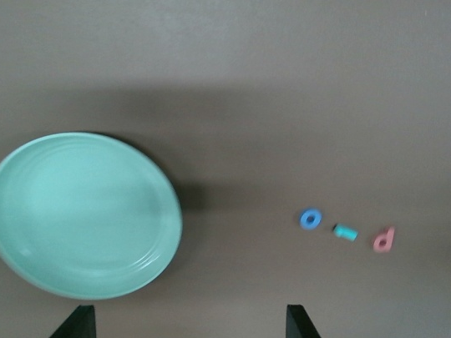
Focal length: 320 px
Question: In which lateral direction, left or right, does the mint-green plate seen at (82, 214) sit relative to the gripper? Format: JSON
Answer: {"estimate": "left"}

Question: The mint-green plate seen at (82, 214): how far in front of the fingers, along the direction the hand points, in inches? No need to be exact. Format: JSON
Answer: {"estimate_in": 8}

